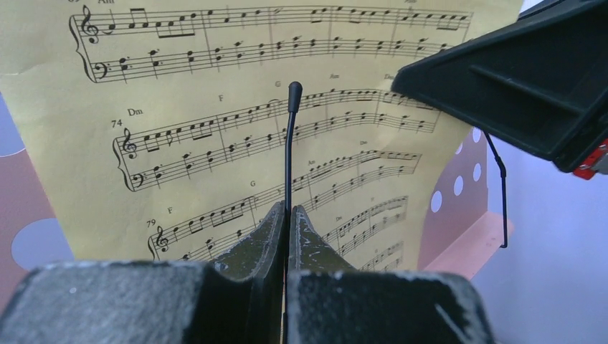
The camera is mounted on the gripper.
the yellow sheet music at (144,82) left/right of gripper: left
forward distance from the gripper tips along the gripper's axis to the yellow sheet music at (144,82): 1in
